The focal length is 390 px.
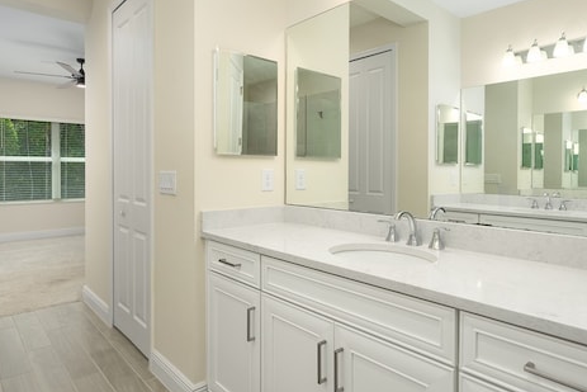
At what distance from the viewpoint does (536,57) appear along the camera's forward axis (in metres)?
1.36

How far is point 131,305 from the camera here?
2.79 m

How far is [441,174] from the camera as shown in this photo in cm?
167

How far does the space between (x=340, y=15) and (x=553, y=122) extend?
3.83 ft

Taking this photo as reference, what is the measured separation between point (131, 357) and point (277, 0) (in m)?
2.41

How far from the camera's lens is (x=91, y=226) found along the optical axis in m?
3.55

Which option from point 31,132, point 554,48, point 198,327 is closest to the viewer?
point 554,48

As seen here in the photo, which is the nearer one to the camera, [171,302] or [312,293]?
[312,293]

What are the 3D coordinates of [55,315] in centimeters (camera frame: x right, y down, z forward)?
(-195, 97, 338)

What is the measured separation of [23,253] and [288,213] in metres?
5.21

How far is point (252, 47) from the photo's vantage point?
216cm

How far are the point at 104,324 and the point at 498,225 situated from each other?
297 cm

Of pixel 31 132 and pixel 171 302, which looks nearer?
pixel 171 302

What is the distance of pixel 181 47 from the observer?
2036 millimetres

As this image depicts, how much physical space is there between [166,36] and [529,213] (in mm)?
2005

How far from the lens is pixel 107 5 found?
3.06 meters

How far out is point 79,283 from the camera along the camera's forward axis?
4296mm

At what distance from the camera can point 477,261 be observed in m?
1.32

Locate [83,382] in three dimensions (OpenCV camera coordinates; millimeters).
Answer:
(-1182, 1048, 2334)

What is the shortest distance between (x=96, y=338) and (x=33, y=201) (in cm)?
524

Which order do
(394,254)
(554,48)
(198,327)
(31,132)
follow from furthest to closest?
(31,132) → (198,327) → (394,254) → (554,48)

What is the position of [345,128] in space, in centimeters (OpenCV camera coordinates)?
(28, -37, 208)

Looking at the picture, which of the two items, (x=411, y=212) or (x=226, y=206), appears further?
(x=226, y=206)
